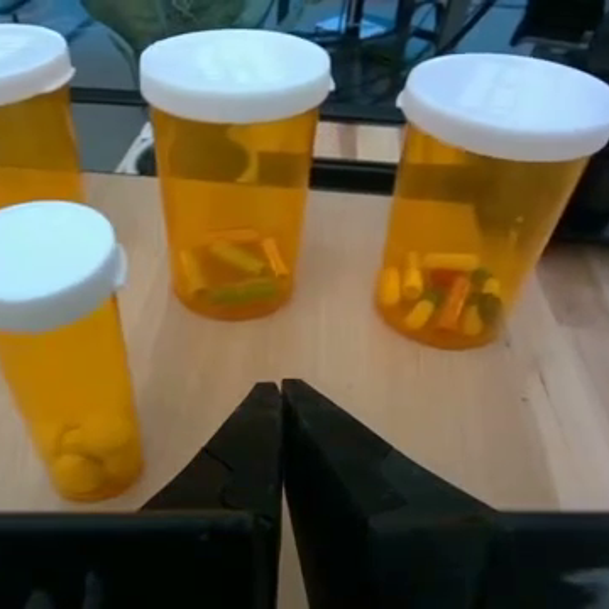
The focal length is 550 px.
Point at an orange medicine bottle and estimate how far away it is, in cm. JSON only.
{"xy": [513, 117], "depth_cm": 11.0}
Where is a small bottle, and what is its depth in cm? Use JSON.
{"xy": [36, 264], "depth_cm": 8.2}
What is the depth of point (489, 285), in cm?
14.1
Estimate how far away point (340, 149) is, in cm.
55.1
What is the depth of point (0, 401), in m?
0.138
